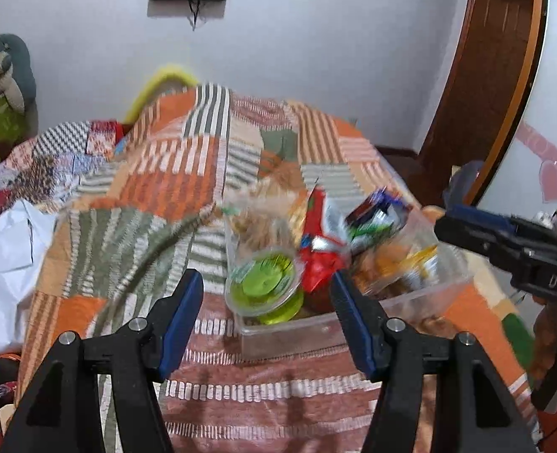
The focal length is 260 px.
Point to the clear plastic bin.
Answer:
[289, 334]

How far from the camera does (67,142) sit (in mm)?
625

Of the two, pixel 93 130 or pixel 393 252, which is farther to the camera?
pixel 93 130

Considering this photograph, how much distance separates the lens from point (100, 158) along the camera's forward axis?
2.270 feet

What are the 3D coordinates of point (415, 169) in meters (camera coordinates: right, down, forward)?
(1.225, -0.488, 2.043)

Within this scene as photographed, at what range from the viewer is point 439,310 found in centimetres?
26.6

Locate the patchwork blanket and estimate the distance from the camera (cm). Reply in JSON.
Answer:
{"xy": [184, 188], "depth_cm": 41.5}

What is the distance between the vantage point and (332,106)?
5.393 feet

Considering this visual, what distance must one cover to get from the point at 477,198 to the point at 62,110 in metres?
2.412

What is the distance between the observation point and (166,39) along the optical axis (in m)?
1.004

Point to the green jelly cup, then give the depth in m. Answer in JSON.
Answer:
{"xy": [266, 289], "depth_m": 0.165}

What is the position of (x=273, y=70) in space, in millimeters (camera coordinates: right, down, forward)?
(-24, -923, 1334)

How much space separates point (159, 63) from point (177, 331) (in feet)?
4.858

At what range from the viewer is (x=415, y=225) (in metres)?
0.315

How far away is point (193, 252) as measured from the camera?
0.290m

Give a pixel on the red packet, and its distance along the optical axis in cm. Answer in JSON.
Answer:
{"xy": [320, 260], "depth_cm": 17.4}

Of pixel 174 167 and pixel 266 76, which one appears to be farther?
pixel 266 76

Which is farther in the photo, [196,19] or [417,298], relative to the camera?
[196,19]

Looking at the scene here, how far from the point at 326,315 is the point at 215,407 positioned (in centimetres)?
12.1

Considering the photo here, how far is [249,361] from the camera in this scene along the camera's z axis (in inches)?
8.35

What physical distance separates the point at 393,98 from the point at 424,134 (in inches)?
21.94
